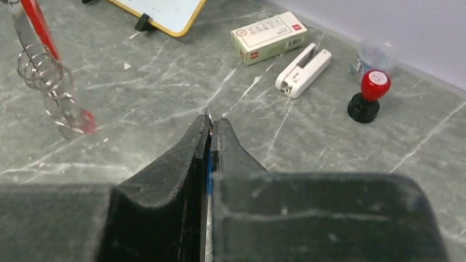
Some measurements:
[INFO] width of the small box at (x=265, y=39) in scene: 6.1 cm
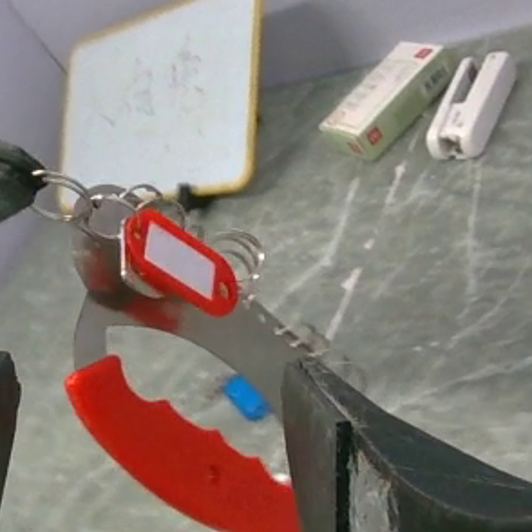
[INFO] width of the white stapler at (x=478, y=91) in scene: 4.5 cm
